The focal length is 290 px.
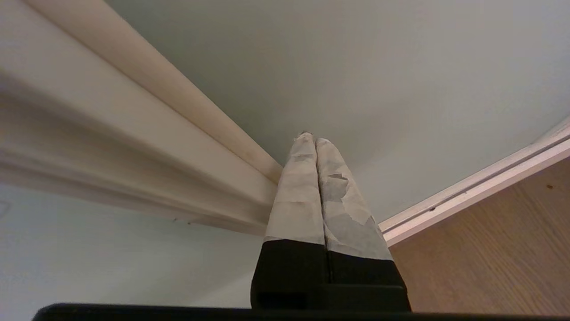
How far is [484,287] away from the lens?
68.2 centimetres

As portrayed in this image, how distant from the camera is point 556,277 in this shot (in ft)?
2.143

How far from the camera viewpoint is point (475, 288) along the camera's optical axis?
687 mm

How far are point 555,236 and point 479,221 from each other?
15.7 cm

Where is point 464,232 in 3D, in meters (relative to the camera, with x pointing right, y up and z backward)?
(0.466, -0.182, -0.739)

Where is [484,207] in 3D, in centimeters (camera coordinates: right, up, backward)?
(52.7, -11.8, -74.9)

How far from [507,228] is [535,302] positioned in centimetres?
16.9

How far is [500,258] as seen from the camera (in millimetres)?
696

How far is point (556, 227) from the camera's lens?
0.687 metres

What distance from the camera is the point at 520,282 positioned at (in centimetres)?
66.8

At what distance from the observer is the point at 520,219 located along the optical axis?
2.343ft

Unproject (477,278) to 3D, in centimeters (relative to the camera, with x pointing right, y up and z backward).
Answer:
(47.1, -28.4, -69.4)

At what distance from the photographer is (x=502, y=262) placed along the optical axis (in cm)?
69.1

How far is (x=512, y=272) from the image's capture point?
26.76 inches
